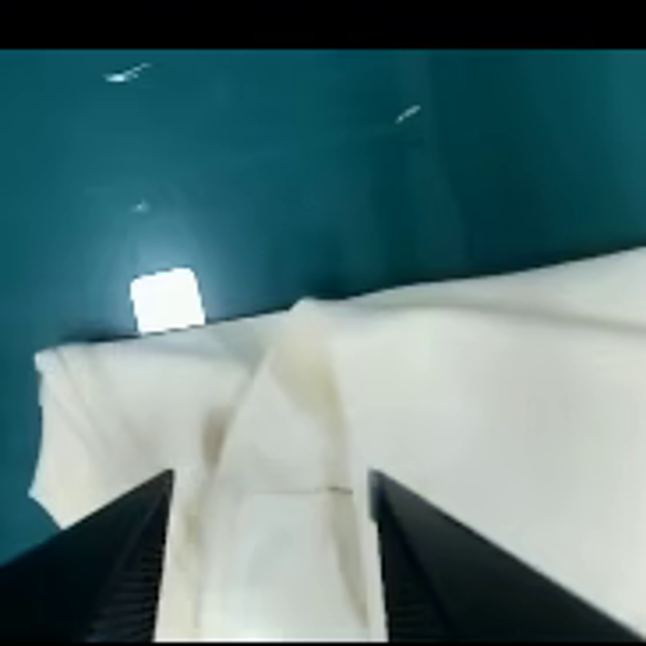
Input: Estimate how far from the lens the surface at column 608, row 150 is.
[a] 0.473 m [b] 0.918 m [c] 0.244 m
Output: c
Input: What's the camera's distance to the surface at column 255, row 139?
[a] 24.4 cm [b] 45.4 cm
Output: a
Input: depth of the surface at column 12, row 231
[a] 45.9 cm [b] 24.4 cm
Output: b
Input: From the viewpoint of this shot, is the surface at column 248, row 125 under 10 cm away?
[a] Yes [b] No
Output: b
